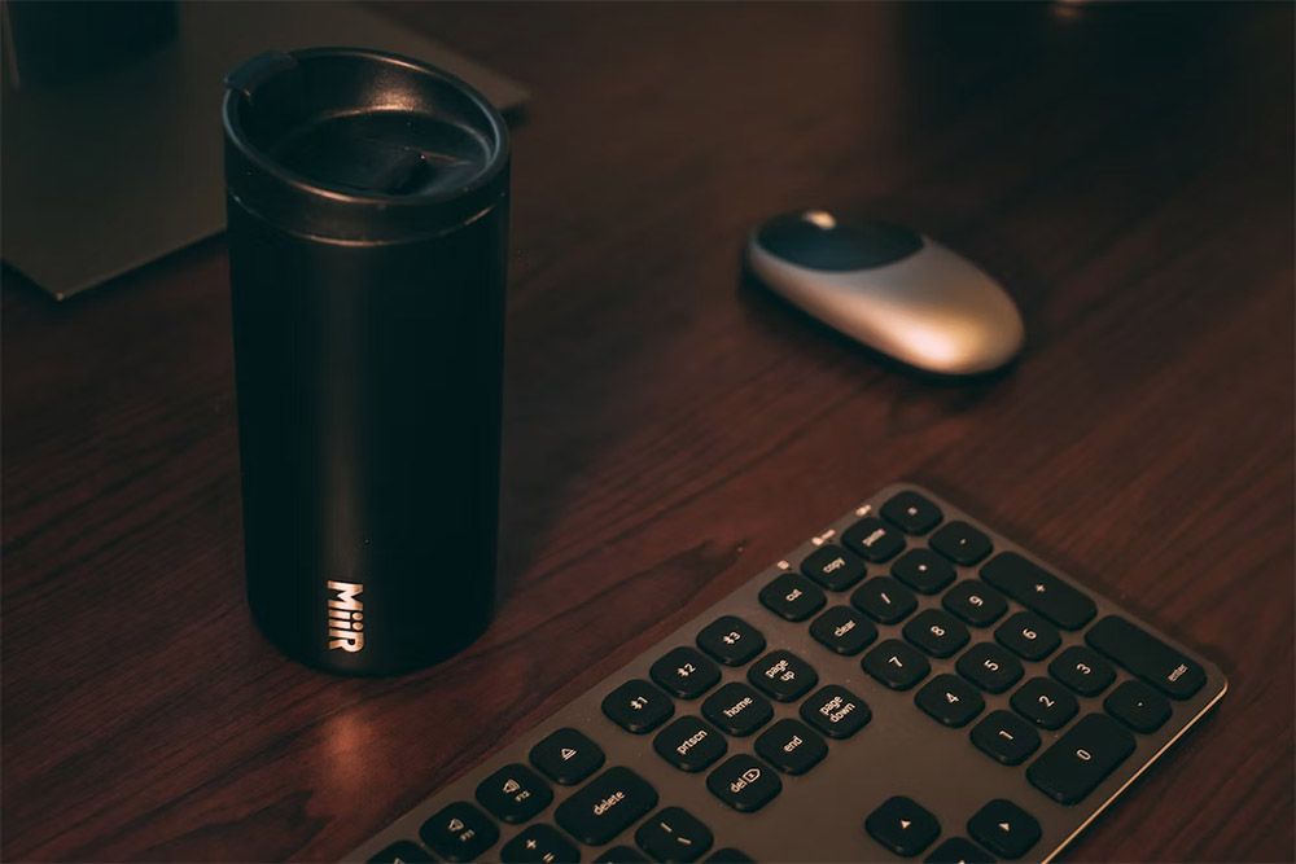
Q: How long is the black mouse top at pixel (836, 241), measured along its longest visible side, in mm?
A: 54 millimetres
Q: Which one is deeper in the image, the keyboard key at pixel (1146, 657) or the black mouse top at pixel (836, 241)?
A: the black mouse top
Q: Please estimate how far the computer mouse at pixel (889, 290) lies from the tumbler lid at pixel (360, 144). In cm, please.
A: 23.7 centimetres
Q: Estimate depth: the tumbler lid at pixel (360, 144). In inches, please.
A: 21.7 inches
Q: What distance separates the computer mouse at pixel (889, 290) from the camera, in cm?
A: 73.7 centimetres
